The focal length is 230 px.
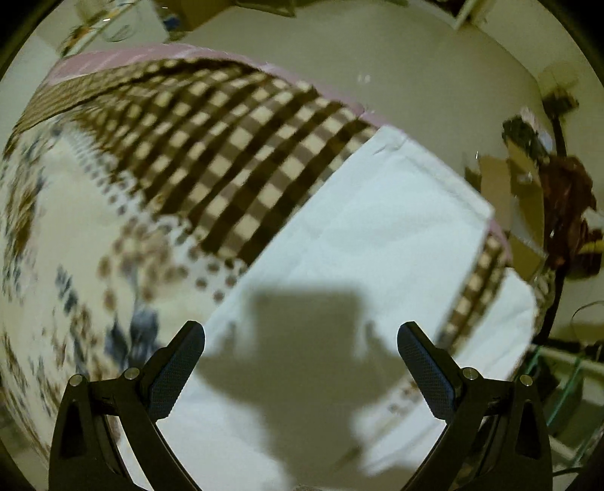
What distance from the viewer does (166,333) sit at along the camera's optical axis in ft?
0.641

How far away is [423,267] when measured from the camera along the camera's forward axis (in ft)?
0.665

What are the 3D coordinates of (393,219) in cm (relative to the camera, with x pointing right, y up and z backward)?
(8.8, 3.6, -20.8)

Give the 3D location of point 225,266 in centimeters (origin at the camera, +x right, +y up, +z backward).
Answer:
(-7.1, -0.8, -20.7)

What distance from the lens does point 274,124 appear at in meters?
0.216

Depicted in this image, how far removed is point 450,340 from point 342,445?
6.20 inches

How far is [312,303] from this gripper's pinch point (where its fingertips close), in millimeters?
71

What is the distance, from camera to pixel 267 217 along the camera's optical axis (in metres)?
0.211

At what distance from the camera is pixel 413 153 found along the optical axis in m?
0.212

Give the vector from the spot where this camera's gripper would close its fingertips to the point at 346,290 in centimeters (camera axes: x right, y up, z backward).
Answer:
(3.8, 0.8, -7.2)

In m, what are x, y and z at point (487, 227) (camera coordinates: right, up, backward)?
(0.214, 0.035, -0.203)

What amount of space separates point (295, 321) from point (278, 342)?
25 millimetres

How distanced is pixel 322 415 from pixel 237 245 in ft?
0.593

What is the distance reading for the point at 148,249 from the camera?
20.3 centimetres

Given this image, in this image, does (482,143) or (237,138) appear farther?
(482,143)

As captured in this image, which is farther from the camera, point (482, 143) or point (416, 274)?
point (482, 143)

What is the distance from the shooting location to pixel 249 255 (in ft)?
0.682

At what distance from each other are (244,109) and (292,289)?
19.9cm

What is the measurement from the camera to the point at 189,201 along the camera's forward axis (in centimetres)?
21.0

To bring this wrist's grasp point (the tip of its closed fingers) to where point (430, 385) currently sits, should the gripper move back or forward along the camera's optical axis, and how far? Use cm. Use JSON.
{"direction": "back", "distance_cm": 5.4}

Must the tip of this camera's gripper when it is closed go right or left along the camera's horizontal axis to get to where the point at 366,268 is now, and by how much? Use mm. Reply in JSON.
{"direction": "right", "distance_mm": 57}

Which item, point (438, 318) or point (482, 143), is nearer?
point (438, 318)

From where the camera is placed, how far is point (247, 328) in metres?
0.194

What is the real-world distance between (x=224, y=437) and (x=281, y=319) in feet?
0.486

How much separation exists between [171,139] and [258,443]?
1.119 feet
